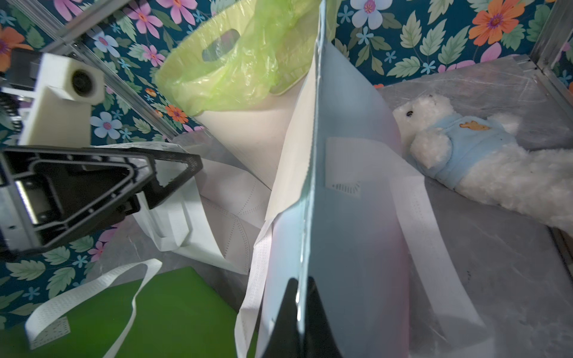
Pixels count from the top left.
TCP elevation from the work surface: 26 cm.
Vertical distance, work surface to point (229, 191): 13 cm.
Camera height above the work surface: 36 cm.
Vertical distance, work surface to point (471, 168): 9 cm.
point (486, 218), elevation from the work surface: 0 cm.
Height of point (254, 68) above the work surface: 29 cm.
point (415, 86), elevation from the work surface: 0 cm.
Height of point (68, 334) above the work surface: 21 cm.
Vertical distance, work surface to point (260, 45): 30 cm.
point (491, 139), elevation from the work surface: 10 cm.
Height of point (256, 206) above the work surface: 6 cm.
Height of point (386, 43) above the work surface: 10 cm.
